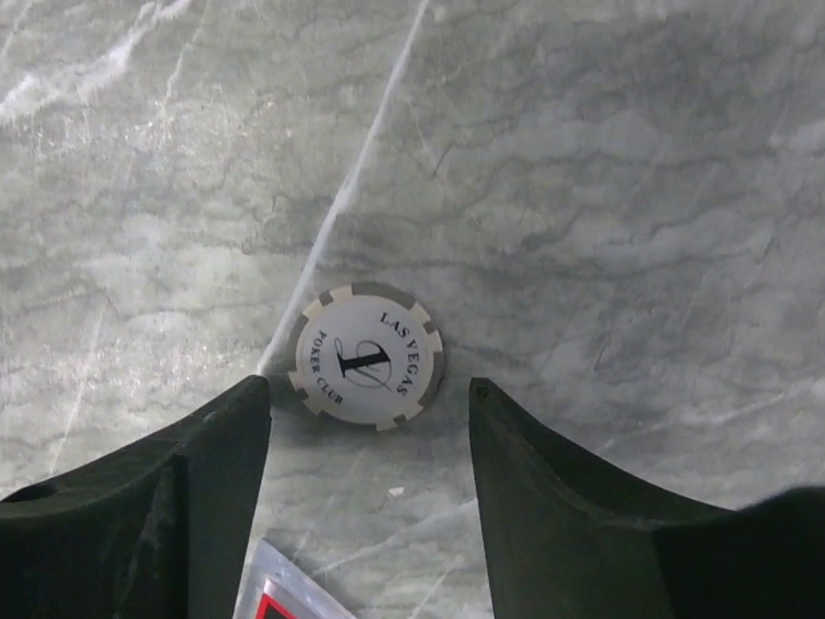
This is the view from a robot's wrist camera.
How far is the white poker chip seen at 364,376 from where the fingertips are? 4 millimeters
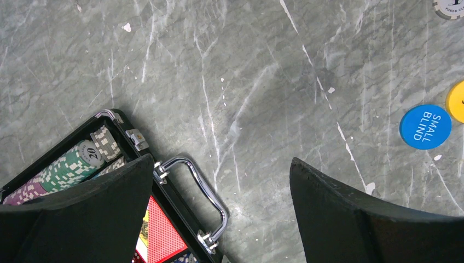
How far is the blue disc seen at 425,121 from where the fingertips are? 248 millimeters
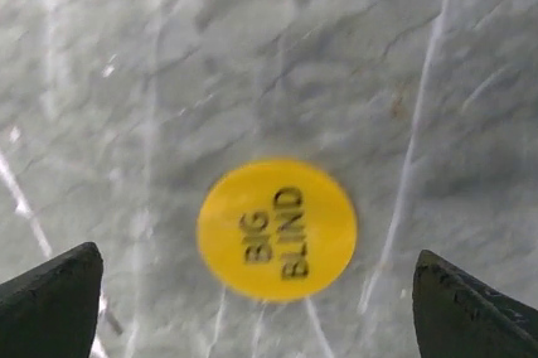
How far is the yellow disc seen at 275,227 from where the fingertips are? 22 millimeters
